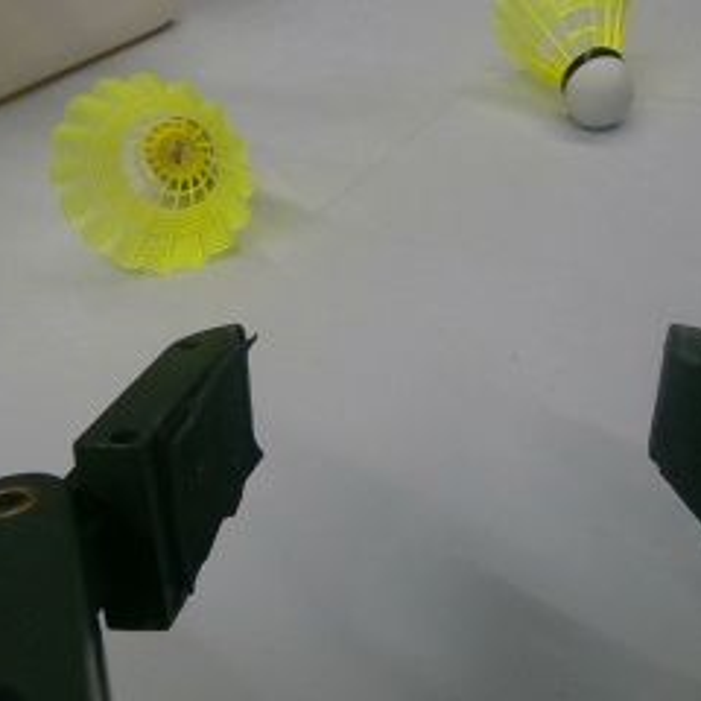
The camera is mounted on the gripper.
A grasp on the yellow shuttlecock at (x=150, y=176) requires a jaw opening of about 6.3cm.
The estimated depth of the yellow shuttlecock at (x=150, y=176) from the camera is 24.1cm.
